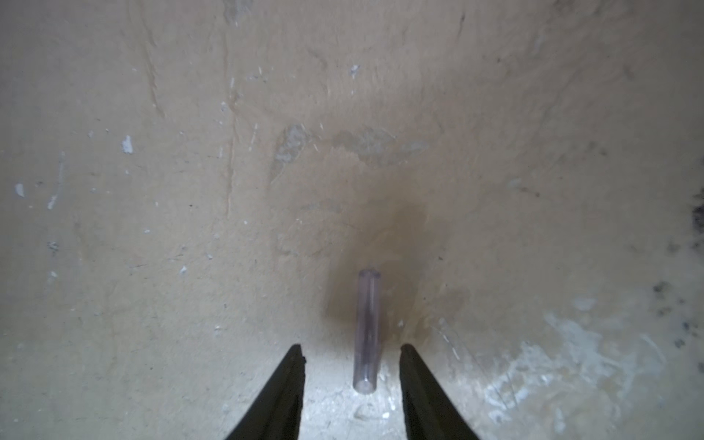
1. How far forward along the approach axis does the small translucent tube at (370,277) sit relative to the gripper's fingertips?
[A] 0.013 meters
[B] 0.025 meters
B
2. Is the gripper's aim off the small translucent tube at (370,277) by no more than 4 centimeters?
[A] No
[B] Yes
B
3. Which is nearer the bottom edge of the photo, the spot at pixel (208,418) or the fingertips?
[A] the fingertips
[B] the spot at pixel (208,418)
B
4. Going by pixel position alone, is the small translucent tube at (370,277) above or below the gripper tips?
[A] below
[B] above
B
